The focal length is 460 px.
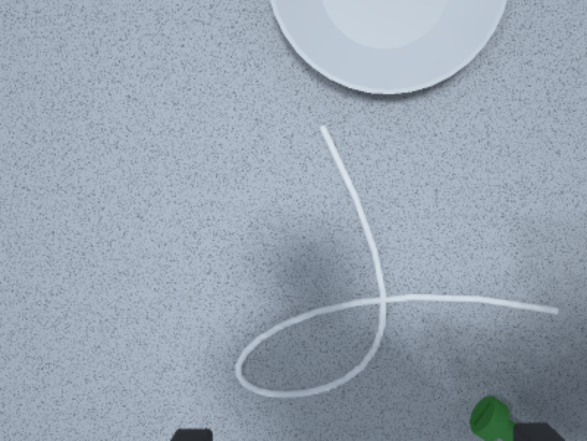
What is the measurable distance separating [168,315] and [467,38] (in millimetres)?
291

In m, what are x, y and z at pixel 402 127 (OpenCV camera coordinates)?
(0.080, -0.068, 0.334)

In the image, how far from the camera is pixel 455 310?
0.339m

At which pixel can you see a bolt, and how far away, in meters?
[492, 421], 0.312 meters

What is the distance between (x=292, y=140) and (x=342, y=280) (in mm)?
109

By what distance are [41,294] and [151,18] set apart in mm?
218

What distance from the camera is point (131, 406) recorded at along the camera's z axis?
14.07 inches

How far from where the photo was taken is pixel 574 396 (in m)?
0.337

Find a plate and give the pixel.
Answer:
(388, 9)

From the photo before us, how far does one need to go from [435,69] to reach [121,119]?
22.6 cm

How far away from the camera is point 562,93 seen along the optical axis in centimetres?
32.6

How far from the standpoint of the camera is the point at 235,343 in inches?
13.78

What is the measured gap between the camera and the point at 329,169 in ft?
1.113

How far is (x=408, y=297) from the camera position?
336 mm

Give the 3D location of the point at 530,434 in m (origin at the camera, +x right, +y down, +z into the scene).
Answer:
(0.048, 0.043, 0.090)

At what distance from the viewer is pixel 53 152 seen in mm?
350
